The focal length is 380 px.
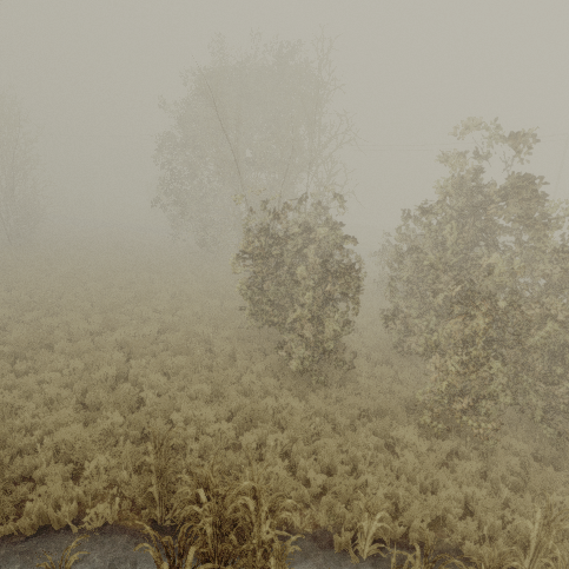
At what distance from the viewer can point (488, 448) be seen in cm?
793

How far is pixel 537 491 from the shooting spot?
267 inches

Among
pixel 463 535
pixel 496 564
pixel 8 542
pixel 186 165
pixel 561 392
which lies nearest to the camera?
pixel 496 564

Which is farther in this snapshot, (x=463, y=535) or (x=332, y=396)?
(x=332, y=396)

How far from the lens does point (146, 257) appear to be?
85.4 ft

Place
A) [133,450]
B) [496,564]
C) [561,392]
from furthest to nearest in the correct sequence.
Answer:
[561,392] > [133,450] > [496,564]

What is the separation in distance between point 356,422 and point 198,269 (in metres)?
14.9

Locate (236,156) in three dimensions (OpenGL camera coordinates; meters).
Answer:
(-2.01, 5.30, -15.79)

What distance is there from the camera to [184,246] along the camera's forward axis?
99.3 ft

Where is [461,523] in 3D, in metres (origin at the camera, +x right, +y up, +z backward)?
(2.96, -4.02, -6.21)

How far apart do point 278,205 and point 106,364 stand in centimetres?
987

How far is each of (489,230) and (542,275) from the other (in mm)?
2710

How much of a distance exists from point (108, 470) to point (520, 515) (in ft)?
24.8

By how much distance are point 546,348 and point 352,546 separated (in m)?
5.97

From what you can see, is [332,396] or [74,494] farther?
[332,396]

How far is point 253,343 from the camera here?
1262 cm

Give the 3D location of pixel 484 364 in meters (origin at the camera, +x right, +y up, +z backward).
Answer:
(4.05, -1.63, -7.58)

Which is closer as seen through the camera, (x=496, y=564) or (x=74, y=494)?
(x=496, y=564)

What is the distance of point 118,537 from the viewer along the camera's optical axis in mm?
5820

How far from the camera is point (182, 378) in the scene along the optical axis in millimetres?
10186

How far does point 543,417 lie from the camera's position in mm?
8026
